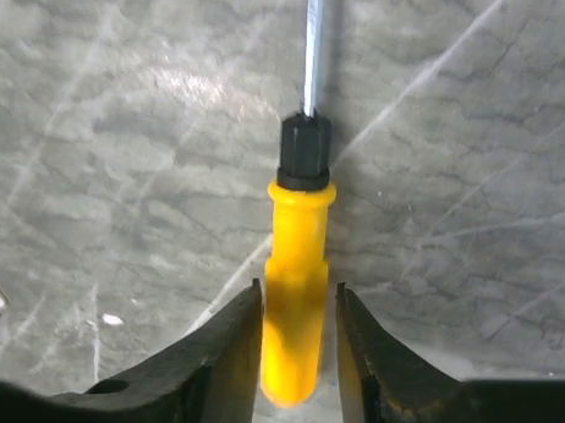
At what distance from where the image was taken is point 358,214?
145 millimetres

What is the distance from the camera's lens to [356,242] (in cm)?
15.0

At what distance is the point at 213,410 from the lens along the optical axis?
7.9 cm

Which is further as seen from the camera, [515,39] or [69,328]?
[69,328]

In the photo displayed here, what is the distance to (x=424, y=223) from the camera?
141 millimetres

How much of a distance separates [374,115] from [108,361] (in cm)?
14.9

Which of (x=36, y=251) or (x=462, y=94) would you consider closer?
(x=462, y=94)

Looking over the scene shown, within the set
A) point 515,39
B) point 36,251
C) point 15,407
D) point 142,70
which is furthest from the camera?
point 36,251

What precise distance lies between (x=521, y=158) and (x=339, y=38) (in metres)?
0.058

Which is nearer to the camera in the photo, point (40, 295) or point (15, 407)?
point (15, 407)

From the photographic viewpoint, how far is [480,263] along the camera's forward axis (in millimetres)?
142

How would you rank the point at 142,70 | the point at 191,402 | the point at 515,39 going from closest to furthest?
the point at 191,402, the point at 515,39, the point at 142,70

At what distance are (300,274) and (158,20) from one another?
80 mm

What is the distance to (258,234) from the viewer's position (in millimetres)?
157

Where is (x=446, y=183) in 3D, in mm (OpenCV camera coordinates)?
(47, -8, 135)

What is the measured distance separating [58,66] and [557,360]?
182mm

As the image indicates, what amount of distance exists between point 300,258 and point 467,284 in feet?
0.185

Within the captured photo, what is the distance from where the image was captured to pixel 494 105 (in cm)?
12.3

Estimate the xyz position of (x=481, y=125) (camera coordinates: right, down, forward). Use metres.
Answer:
(0.053, -0.023, 0.126)

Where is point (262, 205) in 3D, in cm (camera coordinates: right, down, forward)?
(-0.6, -0.2, 15.2)

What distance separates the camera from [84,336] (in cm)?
19.8

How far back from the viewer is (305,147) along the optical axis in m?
0.122

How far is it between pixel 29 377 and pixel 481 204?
204 millimetres
